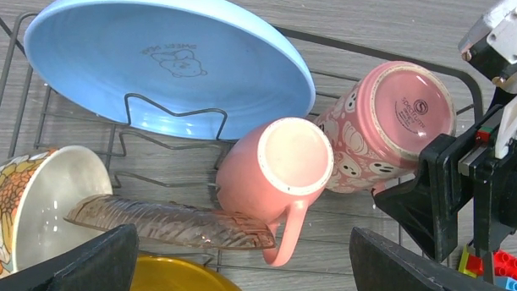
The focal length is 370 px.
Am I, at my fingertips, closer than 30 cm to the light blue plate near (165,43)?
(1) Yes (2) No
1
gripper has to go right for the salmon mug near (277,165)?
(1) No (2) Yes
2
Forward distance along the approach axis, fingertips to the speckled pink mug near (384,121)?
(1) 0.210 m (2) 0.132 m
2
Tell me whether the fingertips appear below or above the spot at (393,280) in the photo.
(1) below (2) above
2
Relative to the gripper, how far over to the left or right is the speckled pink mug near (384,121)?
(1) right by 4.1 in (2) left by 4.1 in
1
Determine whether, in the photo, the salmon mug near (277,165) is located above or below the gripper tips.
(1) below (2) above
2
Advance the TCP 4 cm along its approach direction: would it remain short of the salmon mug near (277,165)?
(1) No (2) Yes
2
